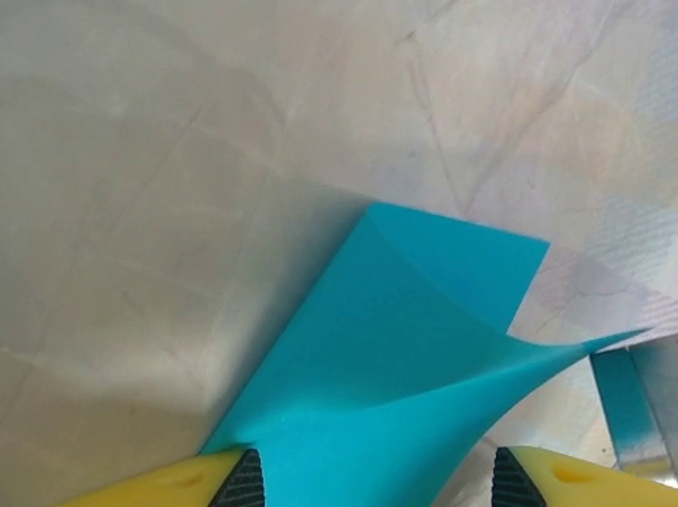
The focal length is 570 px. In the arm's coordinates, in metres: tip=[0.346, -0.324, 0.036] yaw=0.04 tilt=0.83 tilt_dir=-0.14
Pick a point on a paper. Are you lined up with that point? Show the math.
Paper: pixel (393, 359)
Spot straight below the gripper: (314, 426)
Gap right in the picture ≈ 0.019 m
Gap up in the picture ≈ 0.003 m
Picture right, in the arm's axes = (cos(yaw), sin(yaw)) = (cos(0.04), sin(0.04)) = (0.999, 0.040)
Picture up, in the arm's axes = (-sin(yaw), cos(yaw)) = (-0.040, 0.999)
Move = gap right × picture right + gap up × picture up = 0.019 × (0.999, 0.040) + 0.003 × (-0.040, 0.999) = (0.019, 0.004) m
New position = tip + move = (0.346, -0.324) + (0.019, 0.004) = (0.365, -0.320) m
Distance to move = √(0.019² + 0.004²) = 0.019 m
Lined up (within 0.02 m)? 0.019 < 0.02, so yes
